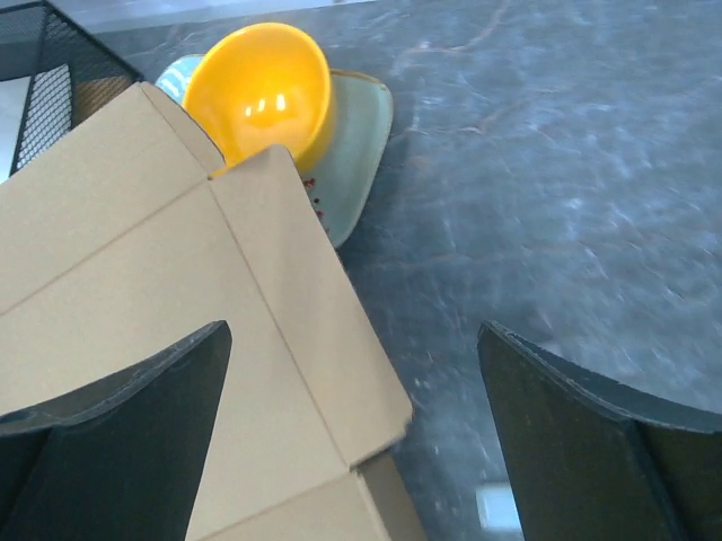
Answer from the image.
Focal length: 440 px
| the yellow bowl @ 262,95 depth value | 0.31 m |
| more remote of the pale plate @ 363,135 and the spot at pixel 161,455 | the pale plate @ 363,135 |
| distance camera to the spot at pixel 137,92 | 0.23 m |
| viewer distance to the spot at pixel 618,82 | 0.28 m |
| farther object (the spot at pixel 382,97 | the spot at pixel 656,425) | the spot at pixel 382,97 |
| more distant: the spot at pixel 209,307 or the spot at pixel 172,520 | the spot at pixel 209,307 |
